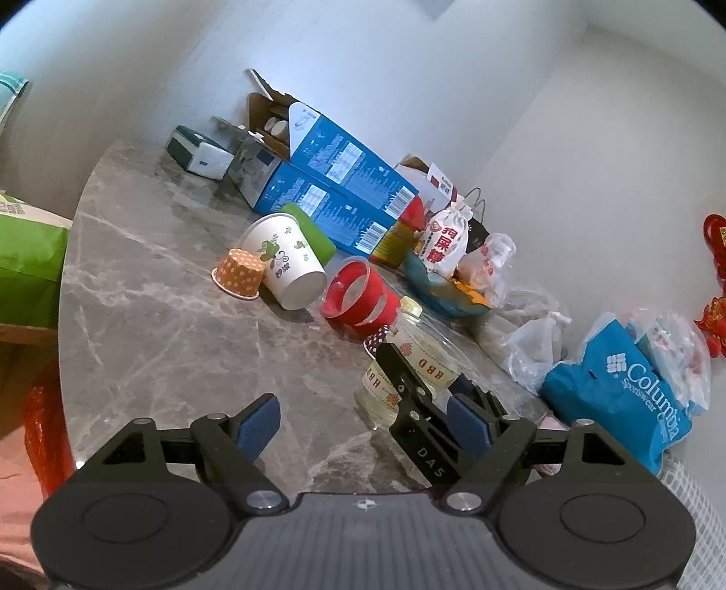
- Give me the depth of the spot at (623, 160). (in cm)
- About 84.6 centimeters from the camera.
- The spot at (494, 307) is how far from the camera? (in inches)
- The depth is 29.9 inches.
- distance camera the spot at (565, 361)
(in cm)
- Close to 78.2 centimeters.
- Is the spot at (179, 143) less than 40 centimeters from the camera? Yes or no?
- no
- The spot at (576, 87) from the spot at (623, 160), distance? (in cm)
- Roughly 41.3 centimeters in a straight line.
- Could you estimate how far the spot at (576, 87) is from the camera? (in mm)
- The depth is 945 millimeters.
